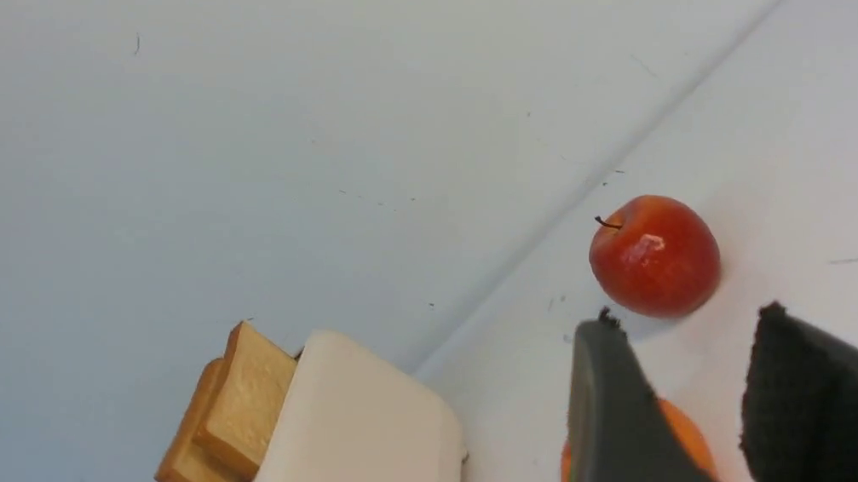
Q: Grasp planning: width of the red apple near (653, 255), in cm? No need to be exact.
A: Somewhere near 8cm.
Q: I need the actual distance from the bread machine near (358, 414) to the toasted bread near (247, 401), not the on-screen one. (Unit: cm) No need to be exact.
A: roughly 9cm
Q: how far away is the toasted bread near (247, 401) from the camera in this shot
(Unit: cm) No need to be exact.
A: The toasted bread near (247, 401) sits about 55cm away.
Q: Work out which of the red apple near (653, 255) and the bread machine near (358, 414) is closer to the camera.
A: The red apple.
